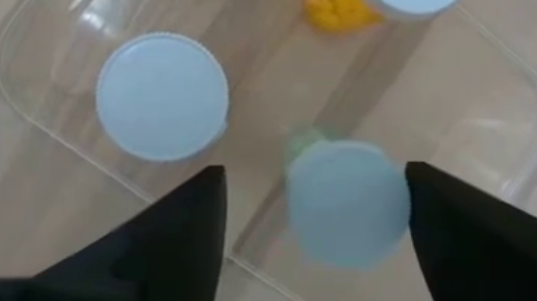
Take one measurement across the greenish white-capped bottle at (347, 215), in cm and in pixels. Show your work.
Actual size ≈ 2.8 cm
Endpoints: (347, 140), (347, 267)
Size in the image = 267 − 140 = 127 px
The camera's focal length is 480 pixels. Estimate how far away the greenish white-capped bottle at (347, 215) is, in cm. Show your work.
Depth = focal length × actual size / size in the image = 480 × 2.8 / 127 = 10.6 cm
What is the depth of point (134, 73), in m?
0.096
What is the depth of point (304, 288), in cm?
17.2
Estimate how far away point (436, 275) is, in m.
0.088
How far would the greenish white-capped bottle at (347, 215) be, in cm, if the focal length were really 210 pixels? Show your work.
Depth = focal length × actual size / size in the image = 210 × 2.8 / 127 = 4.6 cm
